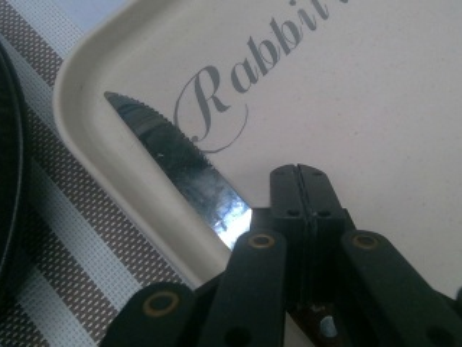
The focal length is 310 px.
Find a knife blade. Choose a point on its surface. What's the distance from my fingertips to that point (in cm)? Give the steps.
Where the fingertips would meet: at (290, 194), depth ≈ 11.4 cm
Knife blade: at (218, 206), depth ≈ 11.4 cm
Forward = object depth - fingertip depth = 11.4 - 11.4 = 0.0 cm
Right of the fingertips ≈ -2.6 cm
Down from the fingertips ≈ 0.4 cm
Straight-line distance = √(forward² + right² + down²) = √(0.0² + (-2.6)² + 0.4²) = 2.6 cm
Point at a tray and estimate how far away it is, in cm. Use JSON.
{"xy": [403, 94], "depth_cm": 12.6}
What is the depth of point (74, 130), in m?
0.11
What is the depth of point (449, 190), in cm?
11.5
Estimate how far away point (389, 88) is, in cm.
12.6
